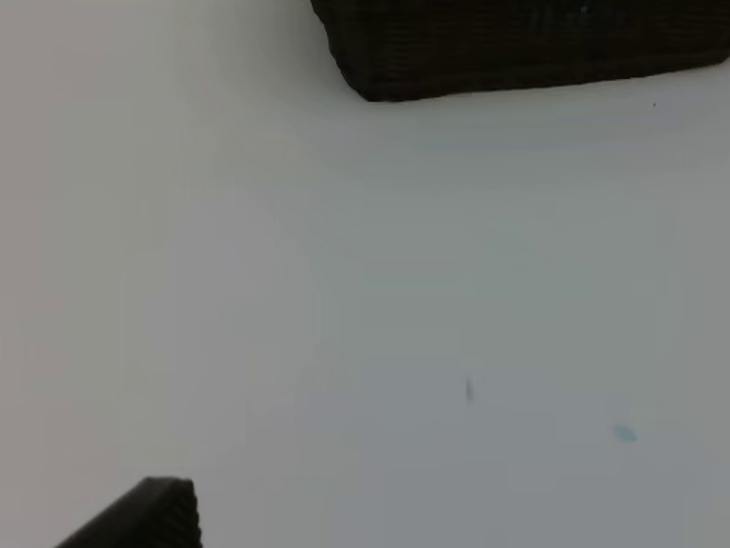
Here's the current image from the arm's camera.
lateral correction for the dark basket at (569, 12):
right
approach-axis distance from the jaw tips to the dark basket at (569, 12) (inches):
14.7
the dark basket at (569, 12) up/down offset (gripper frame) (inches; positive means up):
+0.6
